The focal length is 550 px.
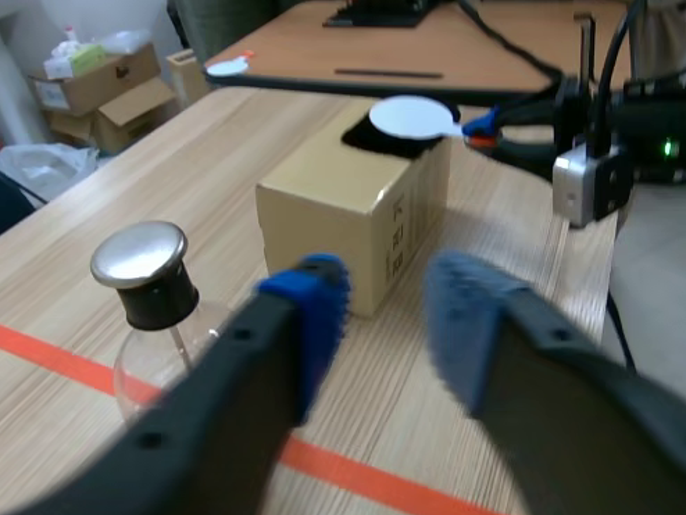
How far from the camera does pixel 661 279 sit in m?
1.616

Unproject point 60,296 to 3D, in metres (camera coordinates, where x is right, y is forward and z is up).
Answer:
(-0.255, 0.490, -0.035)

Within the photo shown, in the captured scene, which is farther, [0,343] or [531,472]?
[0,343]

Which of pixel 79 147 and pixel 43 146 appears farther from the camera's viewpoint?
pixel 79 147

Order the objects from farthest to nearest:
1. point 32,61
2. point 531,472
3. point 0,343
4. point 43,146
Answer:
point 32,61, point 43,146, point 0,343, point 531,472

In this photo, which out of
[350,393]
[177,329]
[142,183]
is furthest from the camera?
[142,183]

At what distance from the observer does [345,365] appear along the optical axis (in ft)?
1.333

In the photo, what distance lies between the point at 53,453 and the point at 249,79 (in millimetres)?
658

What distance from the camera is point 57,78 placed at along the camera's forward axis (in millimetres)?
2044

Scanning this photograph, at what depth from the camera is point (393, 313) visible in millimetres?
444

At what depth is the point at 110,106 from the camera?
2.171m

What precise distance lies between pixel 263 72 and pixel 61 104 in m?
1.592

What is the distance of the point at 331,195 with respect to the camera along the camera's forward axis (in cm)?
39.7

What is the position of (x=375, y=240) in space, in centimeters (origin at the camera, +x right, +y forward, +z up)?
(2.4, 39.9, 1.2)

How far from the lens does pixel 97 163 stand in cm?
213.8

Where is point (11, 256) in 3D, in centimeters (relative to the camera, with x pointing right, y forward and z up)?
(-33.3, 54.4, 0.1)

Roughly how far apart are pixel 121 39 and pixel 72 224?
1975 millimetres

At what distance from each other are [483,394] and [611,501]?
0.033m

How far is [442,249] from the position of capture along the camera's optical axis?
0.502m

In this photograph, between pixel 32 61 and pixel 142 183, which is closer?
pixel 142 183

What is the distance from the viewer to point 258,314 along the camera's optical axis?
0.093 meters

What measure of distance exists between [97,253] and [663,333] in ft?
5.093

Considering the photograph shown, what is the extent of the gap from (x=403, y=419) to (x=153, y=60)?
231.7 cm
